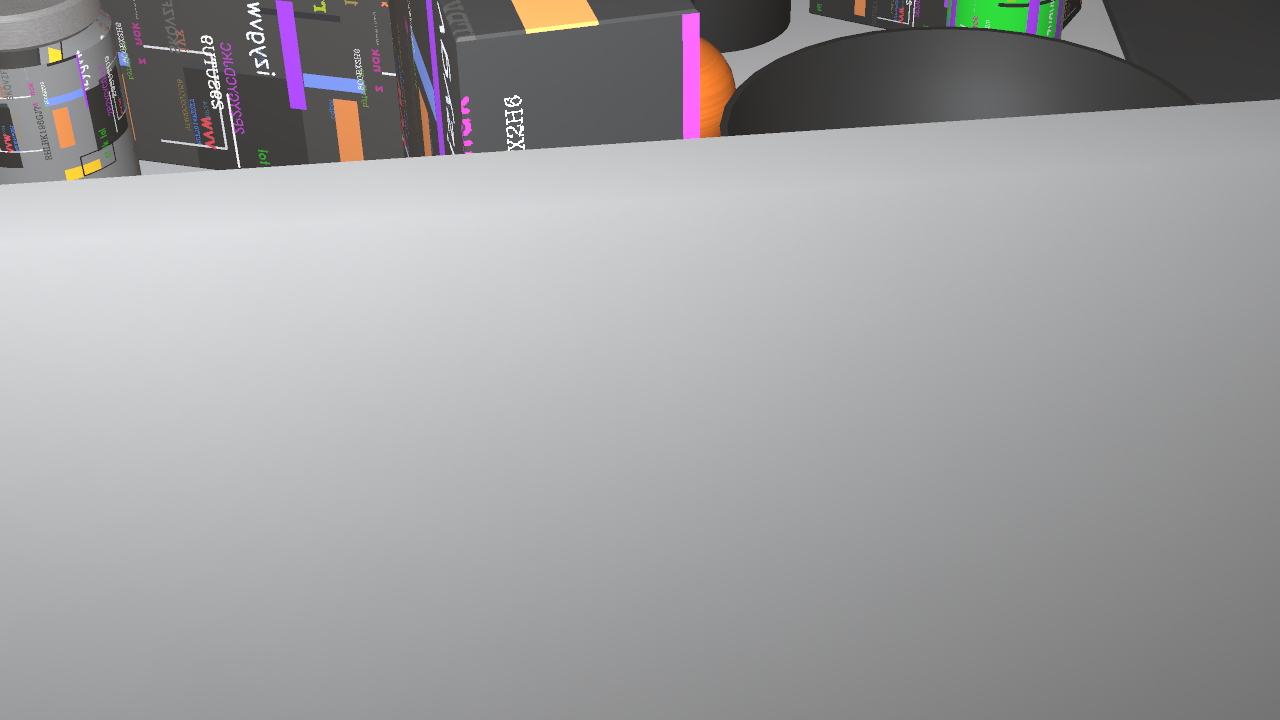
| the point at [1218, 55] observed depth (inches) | 35.0 |
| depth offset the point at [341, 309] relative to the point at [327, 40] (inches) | -18.4 |
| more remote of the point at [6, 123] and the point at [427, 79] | point at [6, 123] |
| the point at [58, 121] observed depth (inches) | 28.6 |
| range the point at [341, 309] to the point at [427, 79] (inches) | 8.8 |
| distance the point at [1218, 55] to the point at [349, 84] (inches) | 16.5 |
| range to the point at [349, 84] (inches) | 30.9 |
